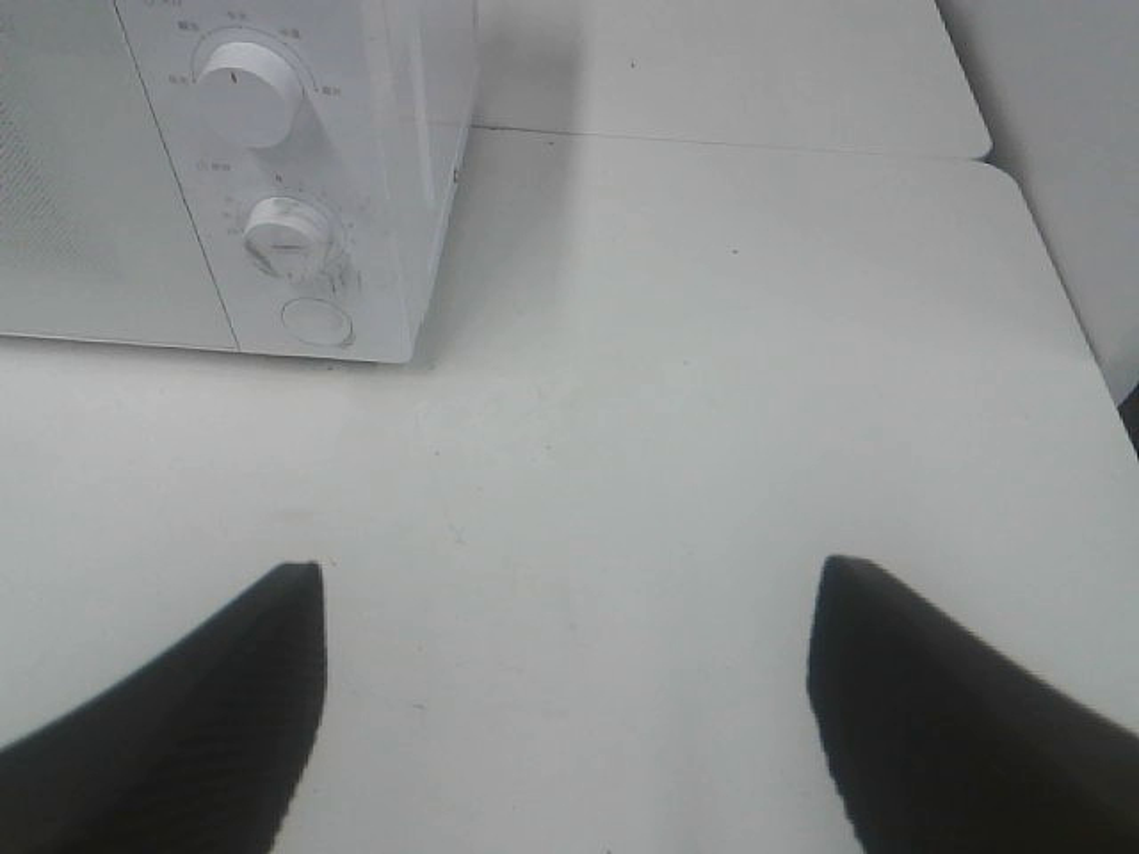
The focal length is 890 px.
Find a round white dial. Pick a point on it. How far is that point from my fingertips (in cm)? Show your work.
Where the fingertips would meet: at (569, 623), depth ≈ 12.0 cm
Round white dial: at (251, 88), depth ≈ 33.6 cm
Ahead = object depth - fingertip depth = 33.6 - 12.0 = 21.6 cm
Right of the fingertips ≈ -11.9 cm
Down from the fingertips ≈ -14.6 cm
Straight-line distance = √(ahead² + right² + down²) = √(21.6² + (-11.9)² + (-14.6)²) = 28.7 cm
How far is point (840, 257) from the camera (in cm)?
58.1
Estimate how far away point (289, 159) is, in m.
0.380
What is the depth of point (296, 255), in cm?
40.0
